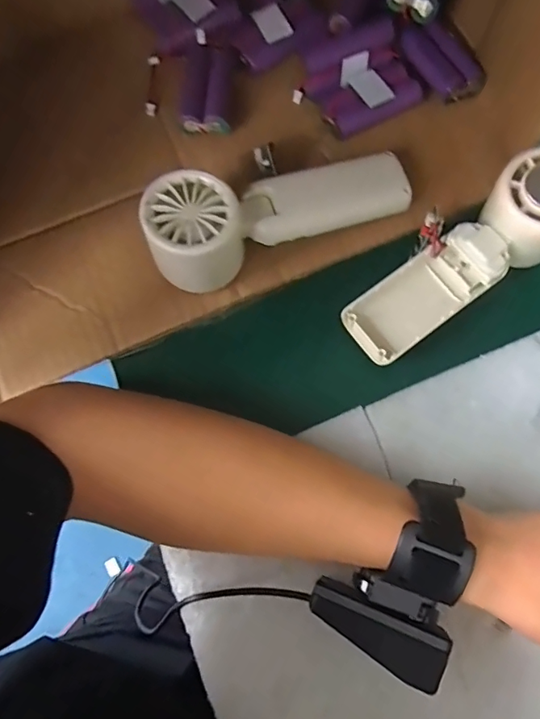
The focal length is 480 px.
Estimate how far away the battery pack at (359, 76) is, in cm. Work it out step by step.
Endpoints: (294, 102), (398, 54)
Real span ≈ 8.0 cm
Span in pixels = √((398 - 294)² + (102 - 54)²) = 115 px
Depth = focal length · real span / span in pixels = 480 · 8.0 / 115 = 33.4 cm
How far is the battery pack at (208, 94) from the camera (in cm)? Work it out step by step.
Endpoints: (212, 46), (203, 132)
Real span ≈ 6.2 cm
Span in pixels = √((212 - 203)² + (132 - 46)²) = 86 px
Depth = focal length · real span / span in pixels = 480 · 6.2 / 86 = 34.6 cm
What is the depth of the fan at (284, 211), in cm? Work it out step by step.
Endpoints: (150, 252), (395, 154)
Real span ≈ 16.4 cm
Span in pixels = √((395 - 150)² + (252 - 154)²) = 264 px
Depth = focal length · real span / span in pixels = 480 · 16.4 / 264 = 29.8 cm
